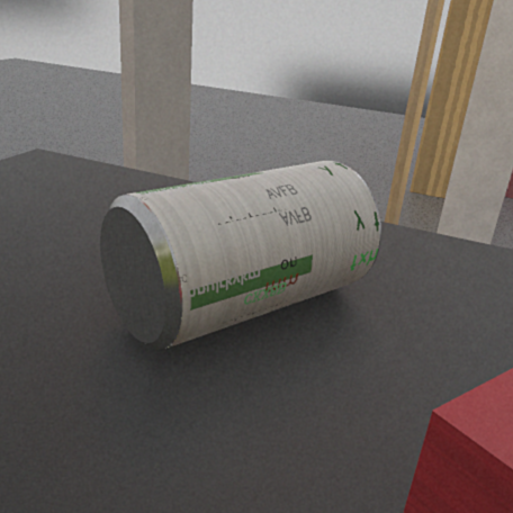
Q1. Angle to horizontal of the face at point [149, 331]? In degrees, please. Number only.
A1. 90

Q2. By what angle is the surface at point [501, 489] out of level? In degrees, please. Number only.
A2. 90

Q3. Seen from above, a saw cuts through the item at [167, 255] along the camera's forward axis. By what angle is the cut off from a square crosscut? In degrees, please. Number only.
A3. 38

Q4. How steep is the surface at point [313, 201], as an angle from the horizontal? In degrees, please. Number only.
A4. 39

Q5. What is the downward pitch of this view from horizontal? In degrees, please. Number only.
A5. 26

